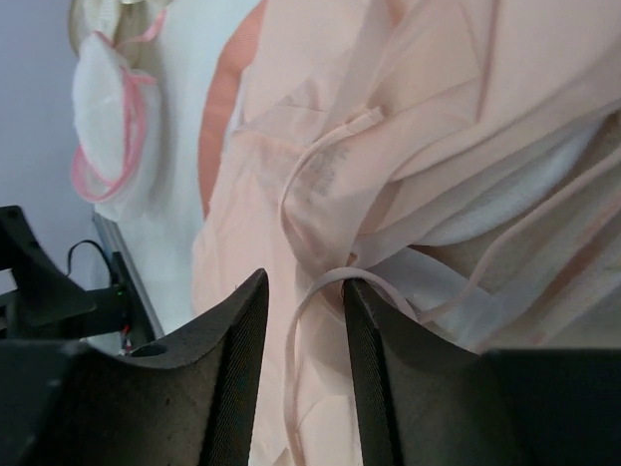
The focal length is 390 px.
Q1. Say the depth of point 607,292. Use a full sentence.
A1. By my estimate, point 607,292 is 10.7 cm from the camera.

Q2. How far do you reckon point 242,26 is from point 512,287? Use a full sentence.
A2. Measured in 3D, the distance from point 242,26 to point 512,287 is 21.1 cm.

Q3. Which is more close to camera, point 531,76 or point 423,53? Use a full sentence.
A3. Between point 531,76 and point 423,53, the lens is nearest to point 531,76.

Q4. Guess how far point 512,287 is from the lens. Use a full sentence.
A4. Seen from the camera, point 512,287 lies at a depth of 12.0 cm.

Q5. nearer the camera? point 595,171 or point 242,26
Use a full sentence.
A5. Looking at point 595,171 and point 242,26, the camera sits closer to point 595,171.

Q6. Point 567,104 is how far from point 595,171? Use a full sentence.
A6. The actual distance between point 595,171 and point 567,104 is close to 2.0 cm.

Q7. What distance separates point 567,104 from the camera? Use a full sentence.
A7. Relative to the camera, point 567,104 sits at a depth of 10.5 cm.

Q8. distance point 423,53 and point 607,292
Use a full sentence.
A8. Measured in 3D, the distance from point 423,53 to point 607,292 is 9.2 cm.

